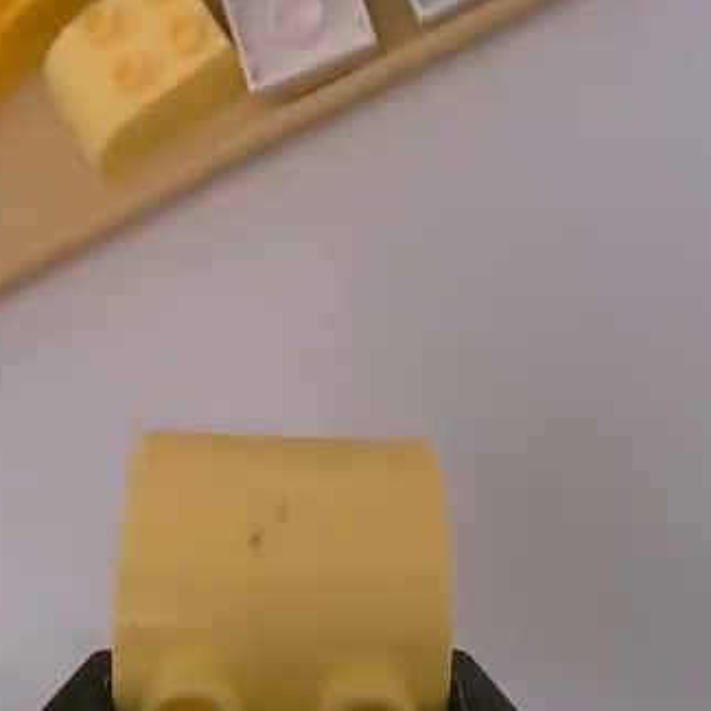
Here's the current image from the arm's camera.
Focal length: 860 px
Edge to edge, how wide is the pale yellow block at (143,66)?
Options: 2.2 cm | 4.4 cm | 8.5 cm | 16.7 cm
4.4 cm
